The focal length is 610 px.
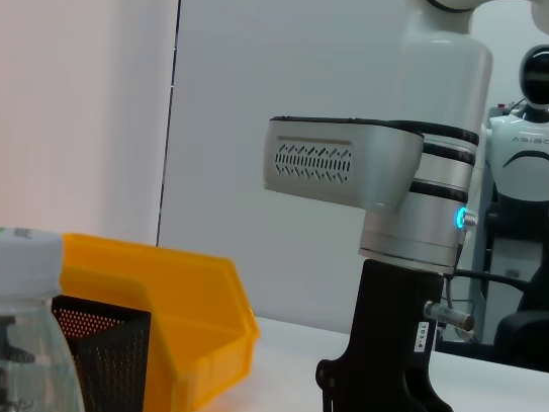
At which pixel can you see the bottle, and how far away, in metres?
(6, 353), 0.188 metres

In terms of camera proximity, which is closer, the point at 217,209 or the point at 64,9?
the point at 64,9

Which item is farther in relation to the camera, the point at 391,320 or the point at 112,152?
the point at 112,152

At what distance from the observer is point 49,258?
0.194 meters

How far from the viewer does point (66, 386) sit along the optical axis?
20.2 cm

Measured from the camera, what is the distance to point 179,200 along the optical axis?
2.819 ft

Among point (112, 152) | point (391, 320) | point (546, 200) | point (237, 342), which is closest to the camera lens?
point (391, 320)

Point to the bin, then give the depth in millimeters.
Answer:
(182, 304), 546 millimeters

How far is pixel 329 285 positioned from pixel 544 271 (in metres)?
1.213

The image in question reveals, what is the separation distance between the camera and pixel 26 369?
0.191 meters

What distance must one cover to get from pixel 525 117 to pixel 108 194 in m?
1.764

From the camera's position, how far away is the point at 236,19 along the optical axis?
0.824 metres

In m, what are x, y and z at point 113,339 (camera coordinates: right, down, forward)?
(-0.089, 0.074, 0.341)

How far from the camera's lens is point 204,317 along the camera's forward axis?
538mm

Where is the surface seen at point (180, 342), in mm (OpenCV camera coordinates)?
(-82, 120, 542)

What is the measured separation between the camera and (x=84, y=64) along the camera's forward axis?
69.9 cm

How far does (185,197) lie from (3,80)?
31.6cm

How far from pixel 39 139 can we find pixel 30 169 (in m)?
0.034

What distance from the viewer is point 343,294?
0.808 meters
